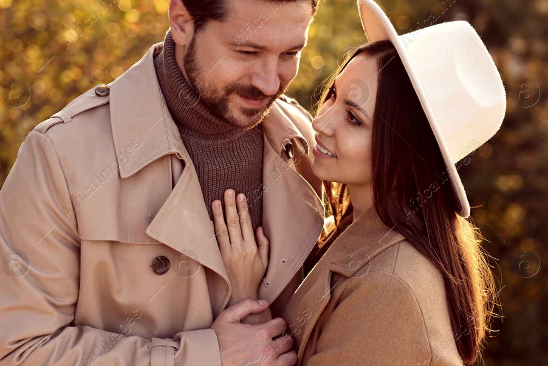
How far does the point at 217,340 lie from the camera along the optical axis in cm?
217

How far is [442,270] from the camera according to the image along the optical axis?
2.23m

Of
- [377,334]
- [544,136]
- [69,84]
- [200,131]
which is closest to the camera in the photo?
[377,334]

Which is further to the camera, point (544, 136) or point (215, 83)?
point (544, 136)

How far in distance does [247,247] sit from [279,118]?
617mm

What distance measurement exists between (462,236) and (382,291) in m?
0.52

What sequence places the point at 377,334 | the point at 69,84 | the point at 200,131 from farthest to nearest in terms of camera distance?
the point at 69,84 > the point at 200,131 > the point at 377,334

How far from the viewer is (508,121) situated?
22.2 feet

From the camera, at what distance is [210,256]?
225 centimetres

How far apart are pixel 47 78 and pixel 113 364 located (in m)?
3.66

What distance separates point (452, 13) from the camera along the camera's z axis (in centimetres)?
671

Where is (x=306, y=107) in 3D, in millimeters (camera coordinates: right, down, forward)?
(310, -732, 6008)

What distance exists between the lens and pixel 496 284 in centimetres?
676

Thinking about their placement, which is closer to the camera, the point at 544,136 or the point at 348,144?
the point at 348,144

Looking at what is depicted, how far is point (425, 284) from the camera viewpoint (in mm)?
2126

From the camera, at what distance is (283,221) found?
99.9 inches

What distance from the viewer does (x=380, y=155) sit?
233cm

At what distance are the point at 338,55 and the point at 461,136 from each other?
3.62 metres

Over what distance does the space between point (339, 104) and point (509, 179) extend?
4940 mm

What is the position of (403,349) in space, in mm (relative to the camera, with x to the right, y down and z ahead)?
(416, 535, 2010)

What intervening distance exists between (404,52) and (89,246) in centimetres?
128

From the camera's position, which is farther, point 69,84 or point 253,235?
point 69,84

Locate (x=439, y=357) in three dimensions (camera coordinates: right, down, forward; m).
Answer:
(0.54, 0.57, 2.03)
